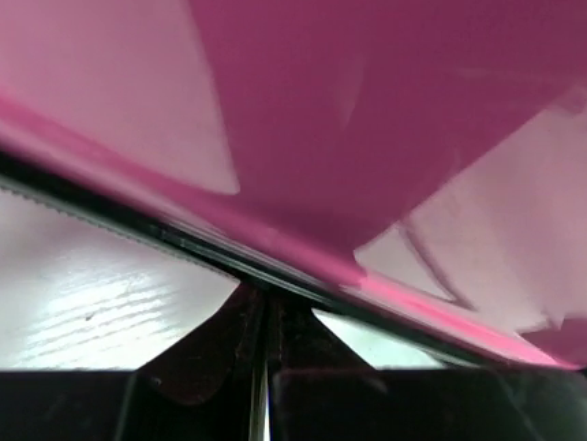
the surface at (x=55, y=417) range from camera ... 34 millimetres
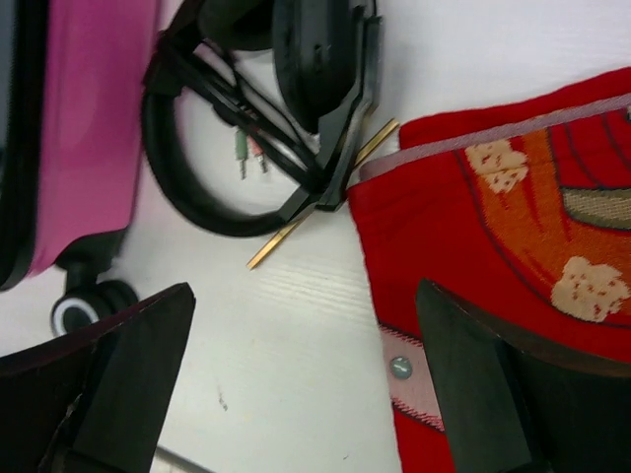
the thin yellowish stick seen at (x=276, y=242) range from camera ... 295 millimetres
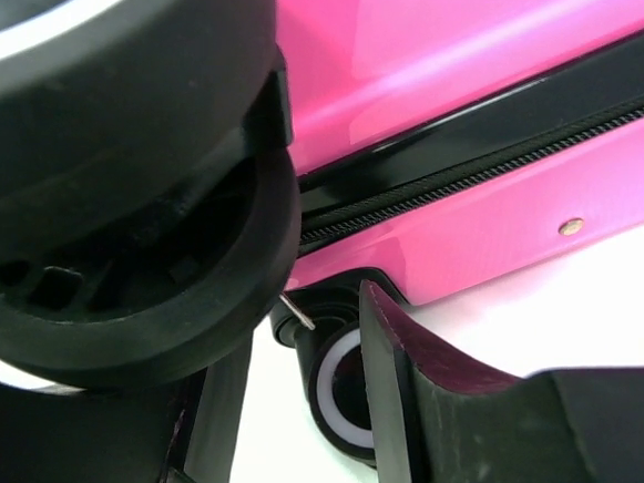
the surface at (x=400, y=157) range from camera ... 104 millimetres
